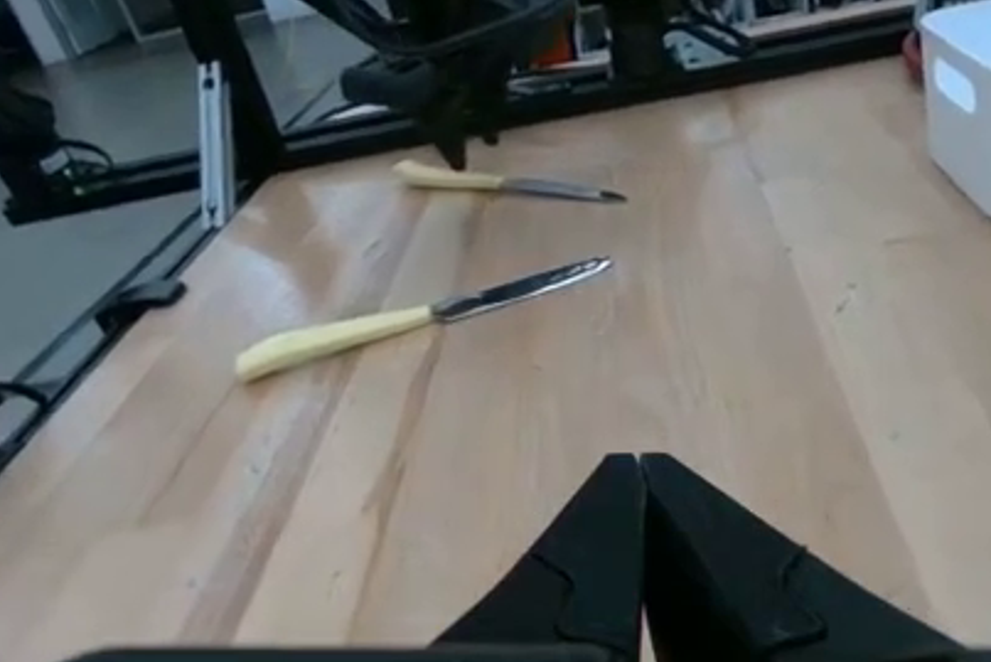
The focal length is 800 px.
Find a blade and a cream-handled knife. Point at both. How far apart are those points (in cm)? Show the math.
Blade: pixel (529, 286), depth ≈ 45.6 cm
Cream-handled knife: pixel (298, 345), depth ≈ 43.5 cm
Offset in the image plane ≈ 13.1 cm
Depth offset = 45.6 − 43.5 = 2.1 cm
Straight-line distance = √(offset in the image plane² + depth offset²) = √(13.1² + 2.1²) = 13.3 cm
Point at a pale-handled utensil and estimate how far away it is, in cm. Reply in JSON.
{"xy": [424, 175], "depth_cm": 63.2}
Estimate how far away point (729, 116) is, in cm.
62.5
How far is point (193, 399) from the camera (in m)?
0.432
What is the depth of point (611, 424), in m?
0.342
